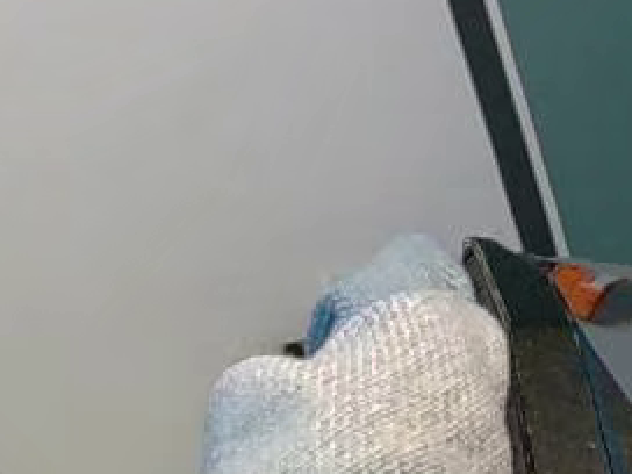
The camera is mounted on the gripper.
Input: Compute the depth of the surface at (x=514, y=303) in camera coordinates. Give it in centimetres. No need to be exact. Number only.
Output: 9
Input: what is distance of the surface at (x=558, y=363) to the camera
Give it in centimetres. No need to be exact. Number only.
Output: 8
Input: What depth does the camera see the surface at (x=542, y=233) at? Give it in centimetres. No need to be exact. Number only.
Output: 143
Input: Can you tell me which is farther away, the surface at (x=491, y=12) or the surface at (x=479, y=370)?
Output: surface at (x=491, y=12)
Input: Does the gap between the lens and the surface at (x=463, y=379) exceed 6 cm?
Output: Yes
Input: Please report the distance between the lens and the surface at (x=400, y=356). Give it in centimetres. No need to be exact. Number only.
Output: 7
